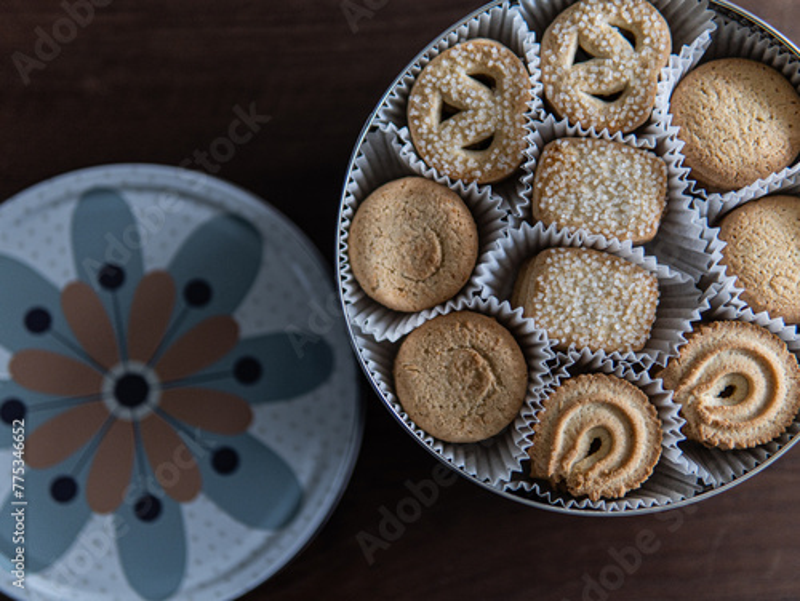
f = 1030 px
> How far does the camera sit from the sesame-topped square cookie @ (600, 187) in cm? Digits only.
34.7
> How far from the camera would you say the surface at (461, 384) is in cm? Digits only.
34.6
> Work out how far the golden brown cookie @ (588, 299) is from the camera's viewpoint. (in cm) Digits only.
34.8
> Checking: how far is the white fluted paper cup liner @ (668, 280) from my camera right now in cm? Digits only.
35.7
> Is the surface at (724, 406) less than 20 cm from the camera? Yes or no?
No.
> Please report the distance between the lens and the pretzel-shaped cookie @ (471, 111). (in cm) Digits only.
35.0
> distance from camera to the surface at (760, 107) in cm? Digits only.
35.1
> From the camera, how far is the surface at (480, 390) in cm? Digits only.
34.4
